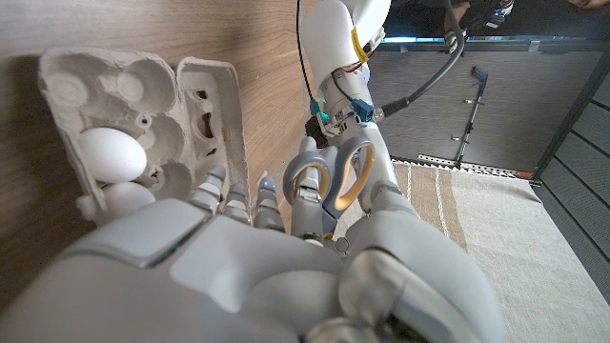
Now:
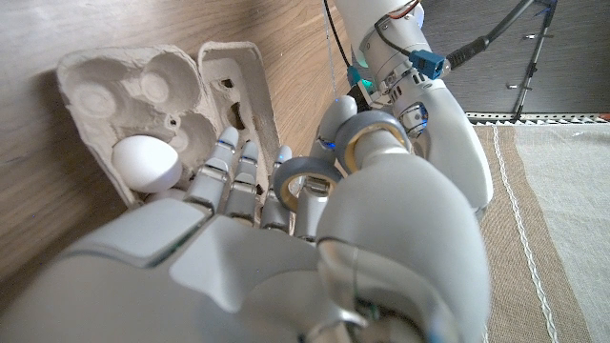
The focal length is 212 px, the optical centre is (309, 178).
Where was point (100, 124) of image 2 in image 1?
[69, 111]
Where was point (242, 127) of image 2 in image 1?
[210, 135]
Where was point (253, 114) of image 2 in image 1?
[222, 126]
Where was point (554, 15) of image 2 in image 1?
[484, 88]
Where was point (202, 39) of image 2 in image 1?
[183, 52]
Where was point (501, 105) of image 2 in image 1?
[447, 152]
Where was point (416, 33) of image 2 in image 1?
[362, 85]
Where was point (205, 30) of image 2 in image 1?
[187, 45]
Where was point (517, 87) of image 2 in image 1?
[458, 139]
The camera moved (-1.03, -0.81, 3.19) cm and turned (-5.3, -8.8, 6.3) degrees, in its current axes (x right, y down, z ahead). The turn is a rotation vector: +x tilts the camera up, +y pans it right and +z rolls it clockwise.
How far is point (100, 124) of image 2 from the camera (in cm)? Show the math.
Match in image 1: (69, 111)
Lens distortion: small
Without the rotation = (69, 111) rotated by (5.3, 8.8, -6.3) degrees = (122, 122)
Disparity in x = 122 − 100 = 22 px
Pixels from centre = 122 − 309 = -187 px
Depth = (focal length × move right − pixels from centre × move ahead) / disparity = (212 × (-1.03) − (-187) × 3.19) / 22 = (-218.36 − (-596.53)) / 22 = 378.17 / 22 = 17.2 cm
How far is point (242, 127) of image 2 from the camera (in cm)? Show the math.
Match in image 1: (210, 135)
Lens distortion: small
Without the rotation = (210, 135) rotated by (5.3, 8.8, -6.3) degrees = (241, 126)
Disparity in x = 241 − 242 = -1 px, too small to triangulate
Estimated depth ≈ 29.9 cm
